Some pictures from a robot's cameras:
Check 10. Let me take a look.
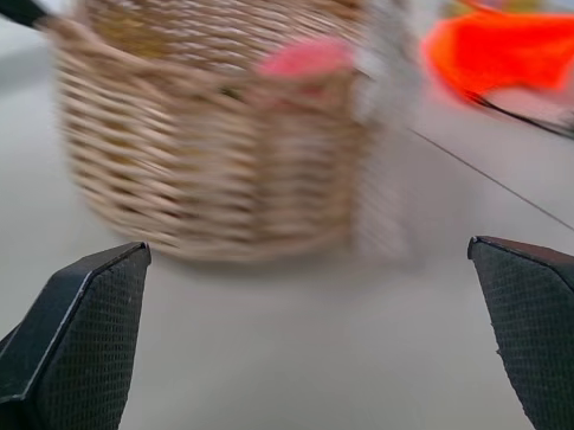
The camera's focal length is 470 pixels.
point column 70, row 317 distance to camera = 0.063 metres
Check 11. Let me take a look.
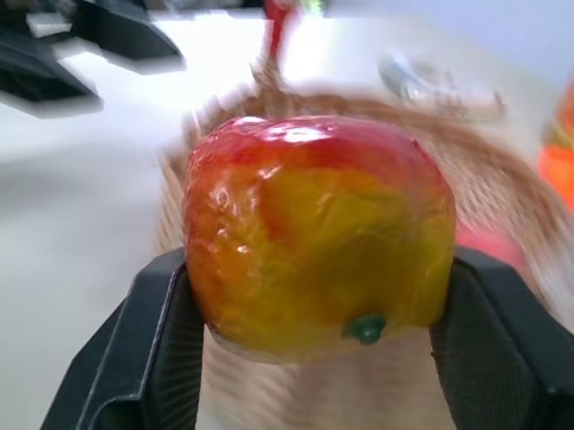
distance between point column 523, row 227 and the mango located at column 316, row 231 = 0.239 metres
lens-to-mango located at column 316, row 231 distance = 0.072 metres
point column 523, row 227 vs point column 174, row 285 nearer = point column 174, row 285
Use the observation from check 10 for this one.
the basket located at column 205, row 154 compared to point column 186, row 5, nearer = the basket located at column 205, row 154
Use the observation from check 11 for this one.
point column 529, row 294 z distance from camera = 0.074 metres
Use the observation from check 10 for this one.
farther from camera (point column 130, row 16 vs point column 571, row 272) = point column 130, row 16
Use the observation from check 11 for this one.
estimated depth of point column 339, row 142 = 0.079 metres
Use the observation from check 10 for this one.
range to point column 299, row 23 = 0.329 metres
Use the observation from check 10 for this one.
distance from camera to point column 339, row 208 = 0.232 metres
